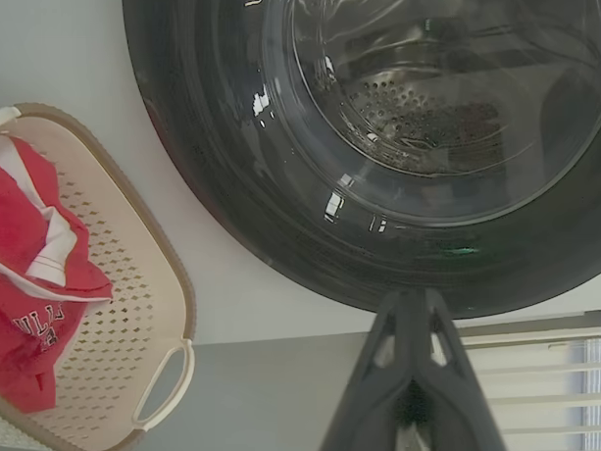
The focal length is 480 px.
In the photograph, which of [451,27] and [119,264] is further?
[119,264]

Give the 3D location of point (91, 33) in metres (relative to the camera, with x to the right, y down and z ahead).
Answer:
(-0.186, -0.175, 0.498)

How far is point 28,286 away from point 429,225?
353 millimetres

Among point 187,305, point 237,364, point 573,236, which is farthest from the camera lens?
point 237,364

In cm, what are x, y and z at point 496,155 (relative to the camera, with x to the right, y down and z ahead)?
(19.3, -7.0, 44.9)

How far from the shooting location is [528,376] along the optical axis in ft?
5.862

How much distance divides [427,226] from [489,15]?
206 mm

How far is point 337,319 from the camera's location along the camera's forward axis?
2.001 feet

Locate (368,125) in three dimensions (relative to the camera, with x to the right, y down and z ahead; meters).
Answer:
(0.071, -0.102, 0.497)

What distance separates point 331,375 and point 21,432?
105.1 centimetres

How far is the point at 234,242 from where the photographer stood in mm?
583

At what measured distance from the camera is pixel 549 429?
1862 millimetres

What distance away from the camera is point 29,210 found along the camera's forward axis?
449mm

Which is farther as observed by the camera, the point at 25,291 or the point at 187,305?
the point at 187,305

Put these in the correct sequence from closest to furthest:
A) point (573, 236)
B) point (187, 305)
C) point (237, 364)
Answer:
point (573, 236) < point (187, 305) < point (237, 364)

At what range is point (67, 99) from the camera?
0.542 m

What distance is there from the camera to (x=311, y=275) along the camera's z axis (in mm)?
512

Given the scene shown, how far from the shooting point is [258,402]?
3.361 ft

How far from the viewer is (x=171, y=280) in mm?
619

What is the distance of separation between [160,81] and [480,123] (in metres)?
0.293

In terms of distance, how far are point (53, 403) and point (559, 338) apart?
170.7 cm

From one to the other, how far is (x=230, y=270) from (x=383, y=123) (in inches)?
10.18

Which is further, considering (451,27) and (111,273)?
(111,273)
